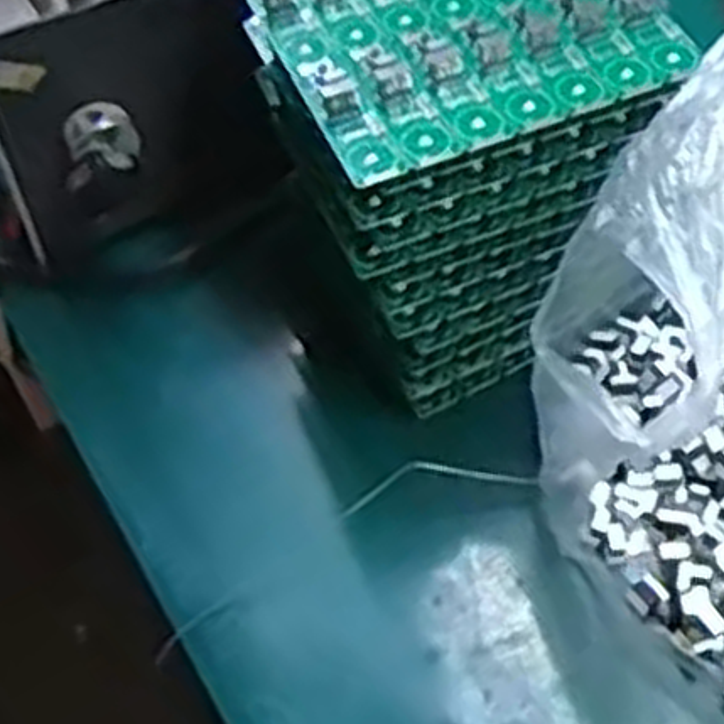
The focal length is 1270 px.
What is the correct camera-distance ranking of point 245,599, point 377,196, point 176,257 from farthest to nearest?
1. point 176,257
2. point 245,599
3. point 377,196

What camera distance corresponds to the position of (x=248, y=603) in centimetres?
51.9

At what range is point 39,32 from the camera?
52.5cm

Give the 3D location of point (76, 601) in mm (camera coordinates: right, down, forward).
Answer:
(-240, 202, 1172)

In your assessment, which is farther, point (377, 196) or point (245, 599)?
point (245, 599)

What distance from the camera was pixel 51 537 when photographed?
116.5cm

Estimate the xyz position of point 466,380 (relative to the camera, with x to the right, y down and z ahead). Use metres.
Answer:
(0.047, 0.008, 0.564)

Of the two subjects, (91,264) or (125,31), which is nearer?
(125,31)

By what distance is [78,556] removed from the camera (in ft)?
3.83

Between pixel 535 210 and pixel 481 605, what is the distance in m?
0.16

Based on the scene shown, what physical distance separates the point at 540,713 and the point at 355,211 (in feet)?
0.65

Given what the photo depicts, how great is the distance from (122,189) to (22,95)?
2.27 inches

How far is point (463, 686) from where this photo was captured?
0.49m

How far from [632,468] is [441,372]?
0.09 meters

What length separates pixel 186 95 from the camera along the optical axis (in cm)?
57.2

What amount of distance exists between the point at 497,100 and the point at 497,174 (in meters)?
0.03

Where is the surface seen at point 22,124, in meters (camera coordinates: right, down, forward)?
(-0.143, -0.103, 0.561)

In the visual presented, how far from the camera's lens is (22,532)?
45.66 inches

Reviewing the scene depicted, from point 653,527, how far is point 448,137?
0.18 meters

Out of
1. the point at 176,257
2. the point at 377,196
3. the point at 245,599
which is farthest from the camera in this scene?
the point at 176,257

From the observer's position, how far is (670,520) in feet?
1.68

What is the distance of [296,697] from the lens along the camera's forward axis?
50.5 cm
